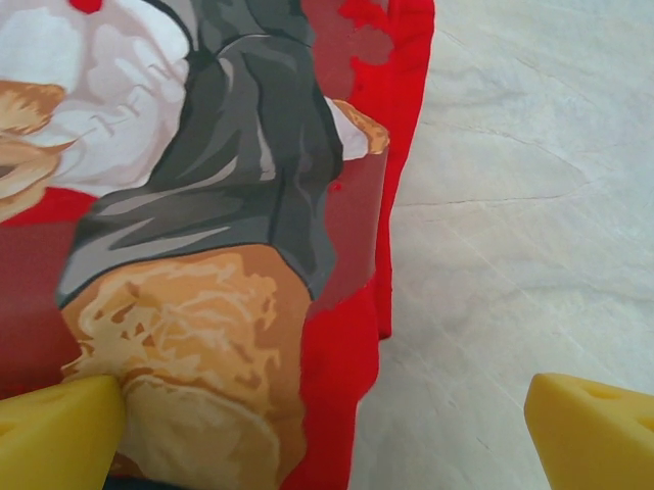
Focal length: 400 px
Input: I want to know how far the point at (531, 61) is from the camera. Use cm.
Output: 23.3 cm
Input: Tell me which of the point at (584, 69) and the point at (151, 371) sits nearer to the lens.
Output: the point at (151, 371)
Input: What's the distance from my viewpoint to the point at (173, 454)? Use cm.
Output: 9.4 cm
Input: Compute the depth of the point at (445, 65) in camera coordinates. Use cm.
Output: 22.3 cm
